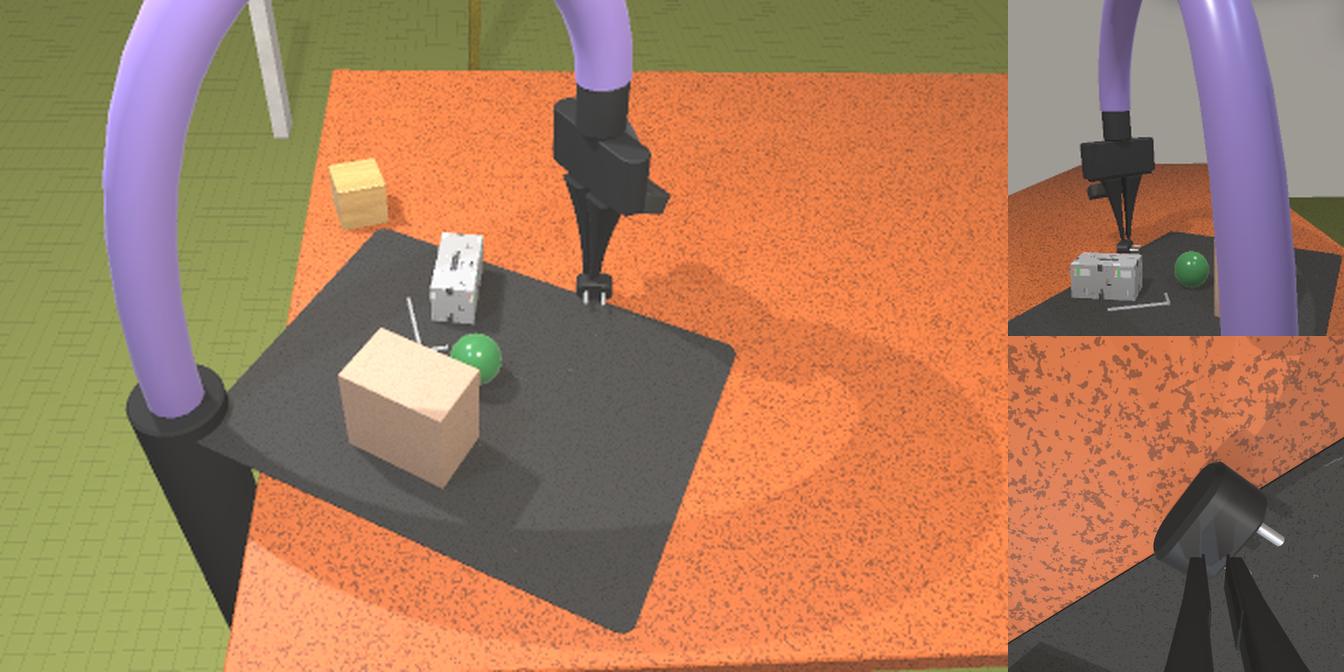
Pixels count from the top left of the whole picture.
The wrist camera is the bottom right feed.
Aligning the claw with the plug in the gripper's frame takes 0 mm to the left and 14 mm up.
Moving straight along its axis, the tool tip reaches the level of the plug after 7 mm.
